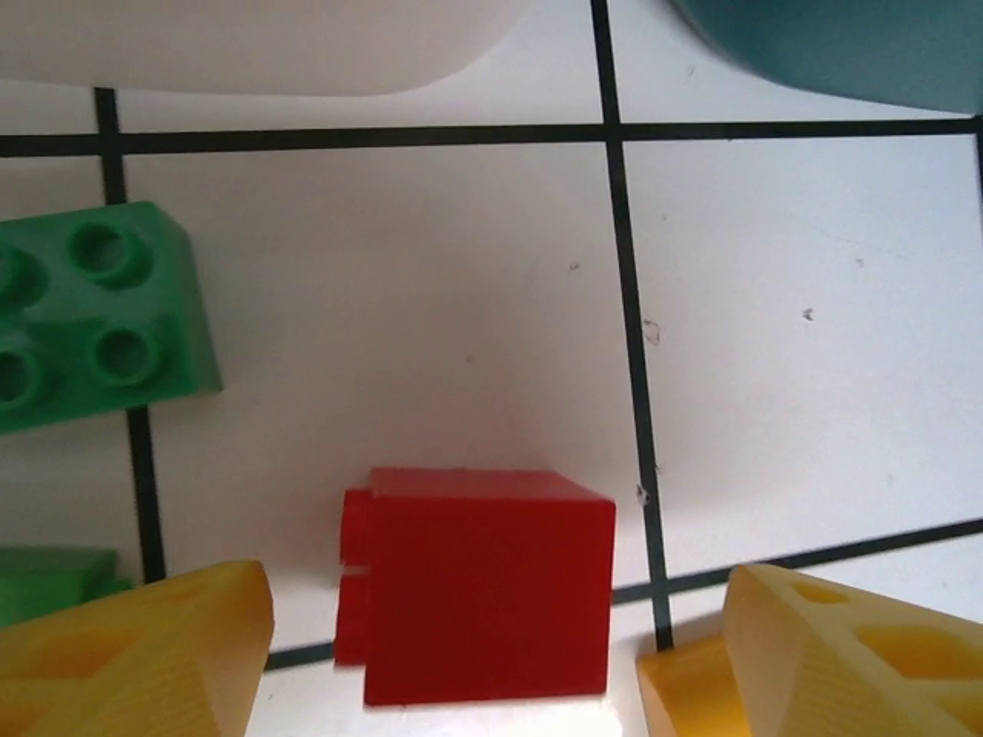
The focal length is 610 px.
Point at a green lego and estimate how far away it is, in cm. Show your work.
Location: (94, 315)
Opposite edges: (73, 212), (112, 411)
Size in the image = √((112 − 73)² + (411 − 212)²) = 203 px
Actual size ≈ 3.1 cm
Distance from the camera = focal length × actual size / size in the image = 610 × 3.1 / 203 = 9.3 cm
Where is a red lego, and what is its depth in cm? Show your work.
Location: (489, 584)
Opposite edges: (340, 586), (610, 592)
Size in the image = √((610 − 340)² + (592 − 586)²) = 270 px
Actual size ≈ 4.5 cm
Distance from the camera = focal length × actual size / size in the image = 610 × 4.5 / 270 = 10.2 cm
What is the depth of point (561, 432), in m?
0.128
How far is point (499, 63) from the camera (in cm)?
12.6
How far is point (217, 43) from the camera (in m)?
0.113
